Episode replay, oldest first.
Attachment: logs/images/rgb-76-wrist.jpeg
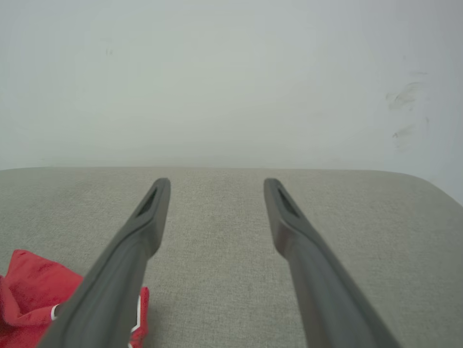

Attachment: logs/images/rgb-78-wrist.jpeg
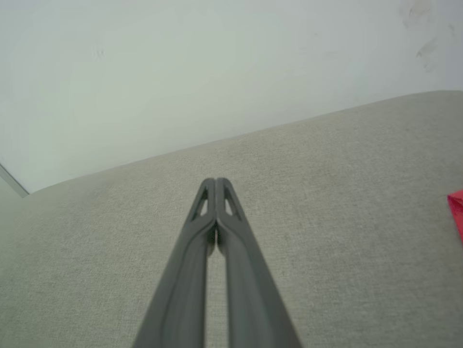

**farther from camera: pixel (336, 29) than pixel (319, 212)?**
Yes.

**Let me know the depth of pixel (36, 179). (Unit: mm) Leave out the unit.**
880

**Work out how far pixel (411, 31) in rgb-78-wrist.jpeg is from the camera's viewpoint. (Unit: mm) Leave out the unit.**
525

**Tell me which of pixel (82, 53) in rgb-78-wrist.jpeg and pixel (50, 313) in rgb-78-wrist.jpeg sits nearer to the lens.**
pixel (50, 313) in rgb-78-wrist.jpeg

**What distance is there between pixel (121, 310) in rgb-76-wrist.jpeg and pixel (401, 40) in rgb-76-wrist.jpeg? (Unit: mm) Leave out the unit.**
698

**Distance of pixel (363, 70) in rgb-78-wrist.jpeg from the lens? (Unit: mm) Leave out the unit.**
578

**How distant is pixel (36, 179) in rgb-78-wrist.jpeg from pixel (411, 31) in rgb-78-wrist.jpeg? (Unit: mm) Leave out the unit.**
1286

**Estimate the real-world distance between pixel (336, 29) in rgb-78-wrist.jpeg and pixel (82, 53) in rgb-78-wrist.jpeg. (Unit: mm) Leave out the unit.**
640

